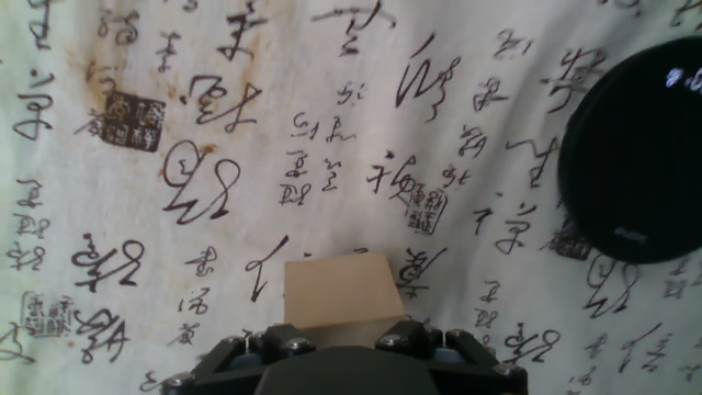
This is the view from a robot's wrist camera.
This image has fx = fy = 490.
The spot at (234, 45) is 0 centimeters above the tabletop.
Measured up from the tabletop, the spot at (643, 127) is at 2 centimeters.
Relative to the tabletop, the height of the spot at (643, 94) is 2 centimeters.
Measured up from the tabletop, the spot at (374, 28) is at 0 centimeters.
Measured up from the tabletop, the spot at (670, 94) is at 2 centimeters.
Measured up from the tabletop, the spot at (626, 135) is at 2 centimeters.
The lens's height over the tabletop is 28 centimeters.
